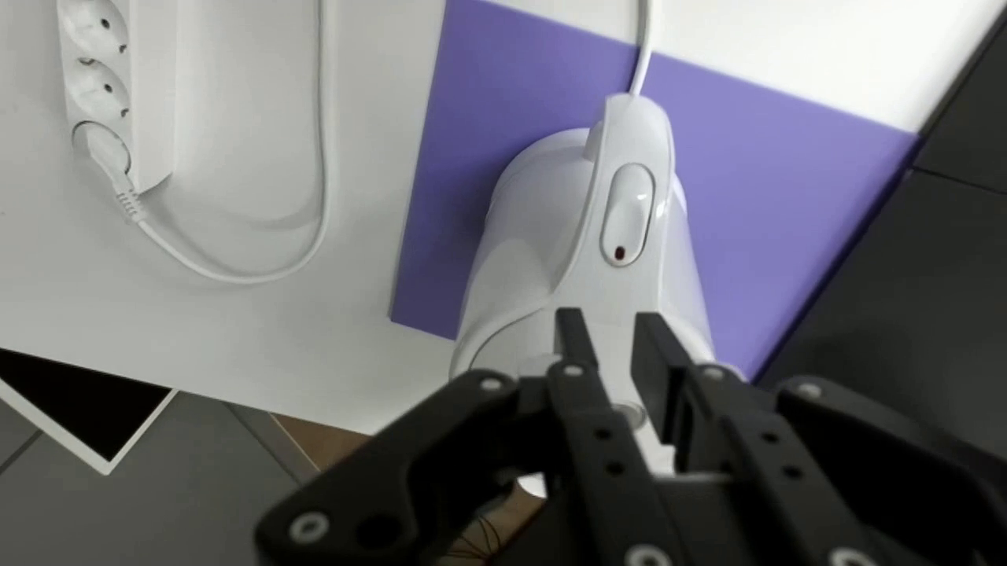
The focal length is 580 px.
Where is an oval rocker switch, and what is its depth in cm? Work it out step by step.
Location: (628, 208)
Edge pixels: (617, 265), (638, 164)
Span in pixels = √((638 − 617)² + (265 − 164)²) = 103 px
True span ≈ 3.9 cm
Distance from the camera = focal length × true span / span in pixels = 580 × 3.9 / 103 = 22.0 cm
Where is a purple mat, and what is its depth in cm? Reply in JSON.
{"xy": [755, 174], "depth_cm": 37.1}
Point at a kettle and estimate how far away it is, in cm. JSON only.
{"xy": [525, 244], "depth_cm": 27.4}
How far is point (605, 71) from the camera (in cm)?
35.0
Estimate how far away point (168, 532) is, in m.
1.276
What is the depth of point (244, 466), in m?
1.552
